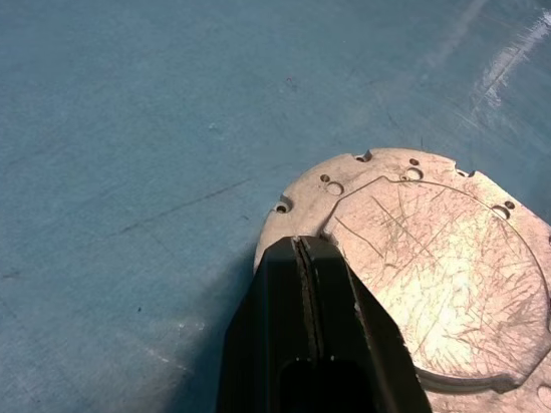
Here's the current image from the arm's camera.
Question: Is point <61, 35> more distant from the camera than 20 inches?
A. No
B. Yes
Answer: A.

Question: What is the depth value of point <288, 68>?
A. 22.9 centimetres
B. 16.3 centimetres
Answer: A.

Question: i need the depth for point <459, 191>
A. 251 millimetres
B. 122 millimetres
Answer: B.

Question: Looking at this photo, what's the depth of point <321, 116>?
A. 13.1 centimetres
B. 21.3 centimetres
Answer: B.

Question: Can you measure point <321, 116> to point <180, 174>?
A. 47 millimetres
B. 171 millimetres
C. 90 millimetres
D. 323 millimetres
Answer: C.

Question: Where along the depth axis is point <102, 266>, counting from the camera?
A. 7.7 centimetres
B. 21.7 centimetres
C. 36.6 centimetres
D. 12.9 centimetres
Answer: D.

